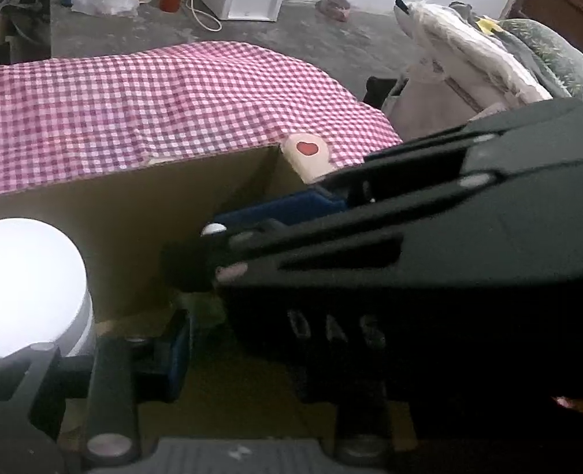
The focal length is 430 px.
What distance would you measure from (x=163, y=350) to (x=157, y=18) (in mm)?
1532

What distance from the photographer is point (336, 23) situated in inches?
69.04

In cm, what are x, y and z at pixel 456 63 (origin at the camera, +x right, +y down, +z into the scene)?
(25.3, -25.4, 57.7)

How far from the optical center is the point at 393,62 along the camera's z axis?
1677 millimetres

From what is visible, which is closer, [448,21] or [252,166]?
[252,166]

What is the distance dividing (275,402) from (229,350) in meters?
0.039

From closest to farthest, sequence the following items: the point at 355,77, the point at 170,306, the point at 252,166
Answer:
the point at 252,166
the point at 170,306
the point at 355,77

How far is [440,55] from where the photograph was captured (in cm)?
59.6

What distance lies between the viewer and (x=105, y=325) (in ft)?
0.715

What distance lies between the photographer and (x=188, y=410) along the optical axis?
207mm

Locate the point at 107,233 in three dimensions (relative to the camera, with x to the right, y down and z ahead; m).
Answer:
(-0.076, -0.001, 0.168)

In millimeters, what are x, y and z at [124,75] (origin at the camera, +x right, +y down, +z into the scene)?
(-144, -142, 341)

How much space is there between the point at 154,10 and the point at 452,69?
121.8cm

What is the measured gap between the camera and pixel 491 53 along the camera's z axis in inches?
20.71

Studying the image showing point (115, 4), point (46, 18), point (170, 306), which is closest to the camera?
point (170, 306)

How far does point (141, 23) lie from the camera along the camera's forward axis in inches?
50.63

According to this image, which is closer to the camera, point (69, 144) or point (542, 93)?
point (69, 144)

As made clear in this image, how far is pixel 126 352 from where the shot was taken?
0.094 m

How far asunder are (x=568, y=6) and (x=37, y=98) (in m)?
2.959

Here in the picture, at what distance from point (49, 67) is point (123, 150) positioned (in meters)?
0.114

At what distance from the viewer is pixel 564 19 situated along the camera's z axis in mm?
2096

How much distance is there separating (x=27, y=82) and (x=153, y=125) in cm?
11.6

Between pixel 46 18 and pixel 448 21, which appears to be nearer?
pixel 448 21
